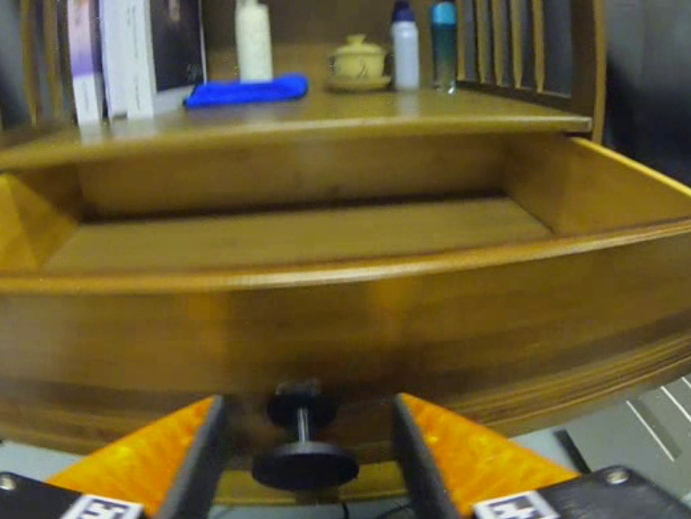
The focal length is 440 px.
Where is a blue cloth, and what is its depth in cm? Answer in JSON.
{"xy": [247, 91], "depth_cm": 48.4}
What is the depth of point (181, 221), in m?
0.455
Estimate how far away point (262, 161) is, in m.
0.458
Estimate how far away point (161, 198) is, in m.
0.471
